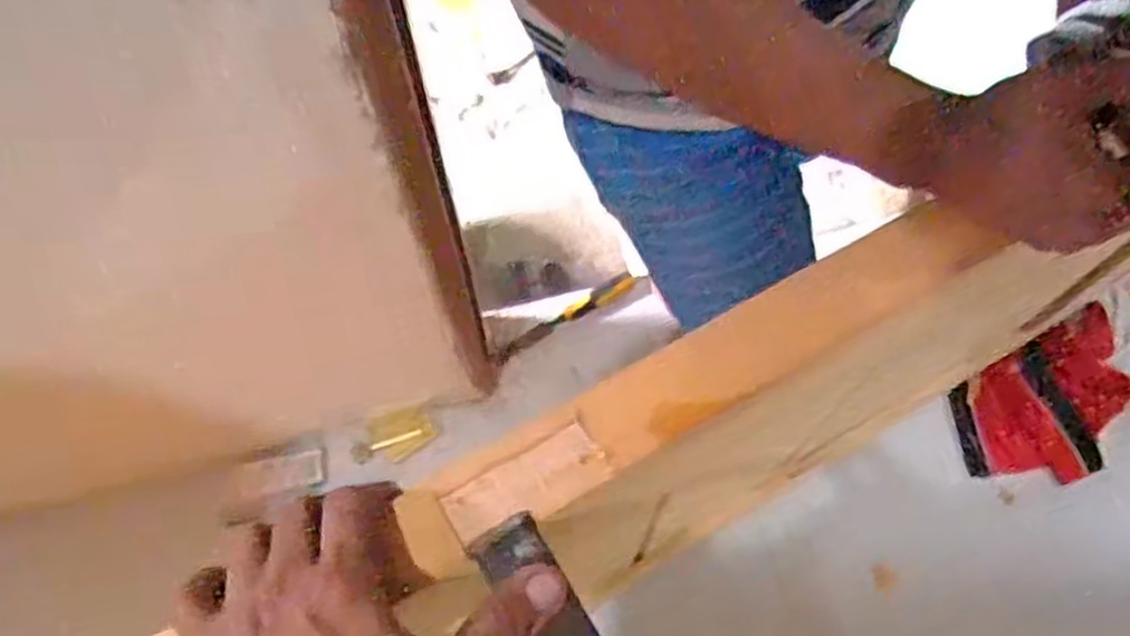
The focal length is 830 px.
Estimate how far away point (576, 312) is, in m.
1.268
